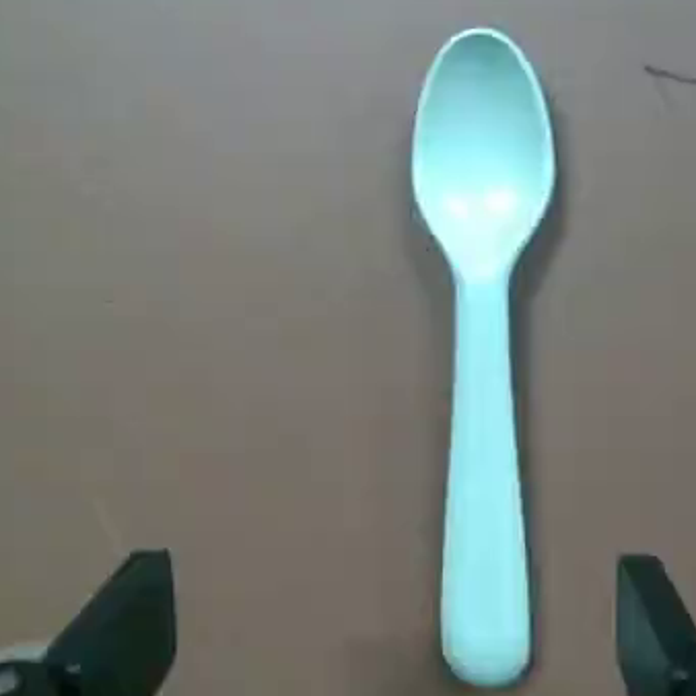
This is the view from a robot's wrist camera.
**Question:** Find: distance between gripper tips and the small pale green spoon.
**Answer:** 52 millimeters

